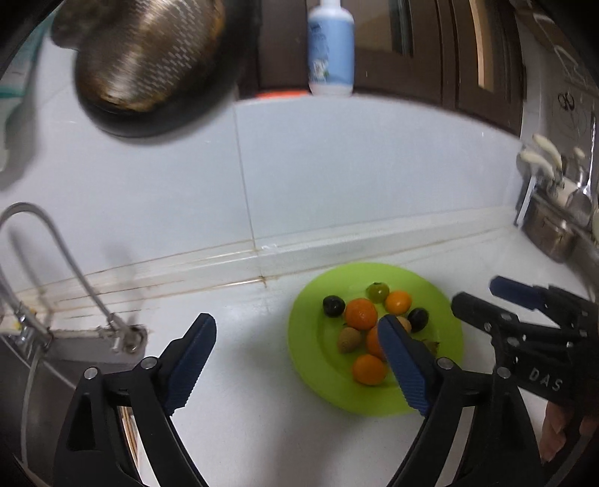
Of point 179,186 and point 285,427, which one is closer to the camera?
point 285,427

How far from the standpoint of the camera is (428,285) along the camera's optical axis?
0.29m

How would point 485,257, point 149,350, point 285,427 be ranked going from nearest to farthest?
point 285,427 → point 149,350 → point 485,257

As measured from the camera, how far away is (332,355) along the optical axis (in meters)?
0.23

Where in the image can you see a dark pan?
(150,64)

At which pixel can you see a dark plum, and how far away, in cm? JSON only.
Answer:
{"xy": [333, 305], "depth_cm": 27.0}

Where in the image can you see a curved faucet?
[63, 248]

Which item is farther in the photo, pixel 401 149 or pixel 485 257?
pixel 485 257

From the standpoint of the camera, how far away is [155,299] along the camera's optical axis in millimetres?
317

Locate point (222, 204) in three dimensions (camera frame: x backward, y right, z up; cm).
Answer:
(-27.8, -9.5, 6.3)

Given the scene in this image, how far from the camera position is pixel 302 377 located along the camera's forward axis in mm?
204

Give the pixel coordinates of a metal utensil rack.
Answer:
(550, 225)

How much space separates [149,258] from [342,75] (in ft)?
1.20

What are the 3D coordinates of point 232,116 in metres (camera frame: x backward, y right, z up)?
(-0.215, -0.071, 0.153)

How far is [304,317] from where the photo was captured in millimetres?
266

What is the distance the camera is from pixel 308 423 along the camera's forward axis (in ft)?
0.59

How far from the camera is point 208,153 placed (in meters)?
0.23

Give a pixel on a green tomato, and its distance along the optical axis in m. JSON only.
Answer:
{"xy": [378, 291], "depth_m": 0.279}

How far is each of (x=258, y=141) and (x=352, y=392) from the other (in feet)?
0.94

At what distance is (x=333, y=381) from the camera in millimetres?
203

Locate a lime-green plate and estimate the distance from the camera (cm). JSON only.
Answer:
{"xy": [311, 360], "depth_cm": 22.3}

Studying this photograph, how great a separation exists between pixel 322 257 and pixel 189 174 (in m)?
0.22

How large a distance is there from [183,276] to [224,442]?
0.23 meters
